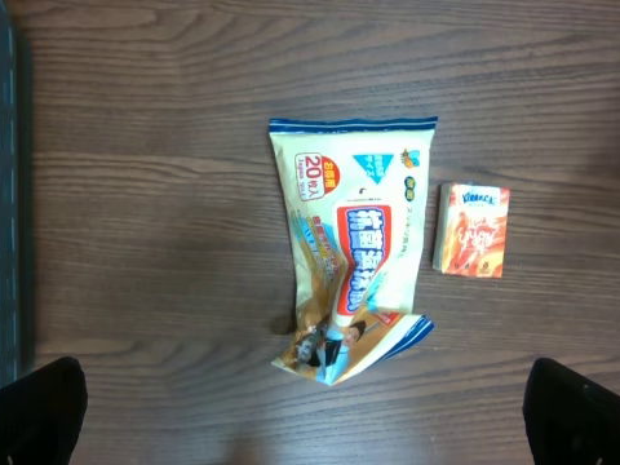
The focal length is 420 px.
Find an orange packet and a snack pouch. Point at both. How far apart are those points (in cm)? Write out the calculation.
Orange packet: pixel (469, 252), depth ≈ 34.0 cm
Snack pouch: pixel (351, 162), depth ≈ 32.7 cm
Gap across the image ≈ 12.0 cm
Depth gap = 34.0 − 32.7 = 1.3 cm
Total distance = √(gap across the image² + depth gap²) = √(12.0² + 1.3²) = 12.1 cm
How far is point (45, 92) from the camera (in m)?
0.353
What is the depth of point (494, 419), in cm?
37.7
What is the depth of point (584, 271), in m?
0.371
